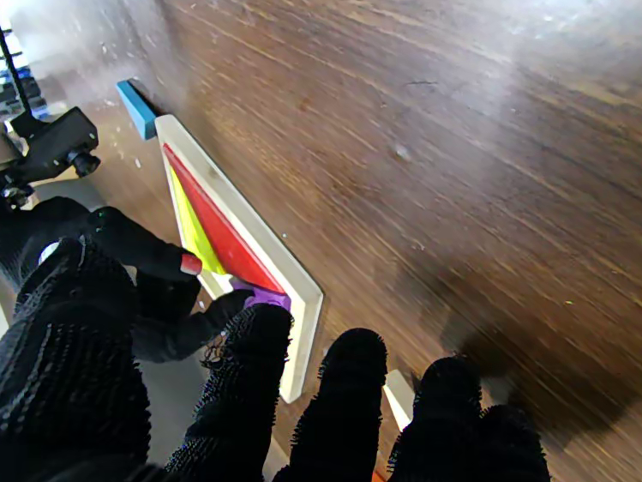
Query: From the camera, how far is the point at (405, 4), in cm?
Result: 12.3 cm.
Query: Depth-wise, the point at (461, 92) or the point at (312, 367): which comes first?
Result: The point at (461, 92).
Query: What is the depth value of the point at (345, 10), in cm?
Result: 14.1 cm.
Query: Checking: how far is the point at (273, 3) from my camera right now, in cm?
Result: 16.8 cm.
